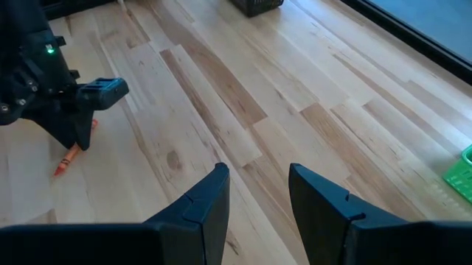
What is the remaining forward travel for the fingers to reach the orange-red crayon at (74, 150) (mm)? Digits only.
209
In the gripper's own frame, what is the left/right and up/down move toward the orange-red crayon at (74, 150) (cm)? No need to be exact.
25 left; 9 down
